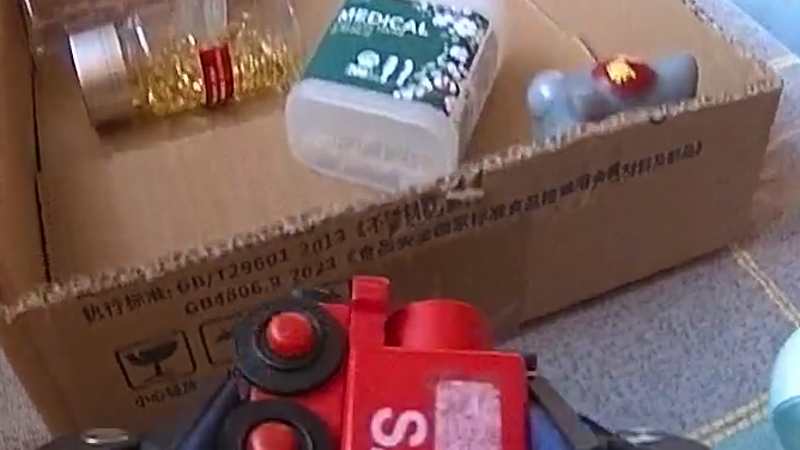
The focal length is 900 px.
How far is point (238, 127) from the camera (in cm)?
35.4
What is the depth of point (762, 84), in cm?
26.8
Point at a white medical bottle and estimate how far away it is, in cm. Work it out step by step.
Position in the image: (389, 96)
Endpoints: (318, 43), (480, 109)
Size in the image = √((480 - 318)² + (109 - 43)²) = 175 px
Actual size ≈ 6.3 cm
Distance from the camera = focal length × actual size / size in the image = 900 × 6.3 / 175 = 32.4 cm
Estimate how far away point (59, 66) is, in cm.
40.3
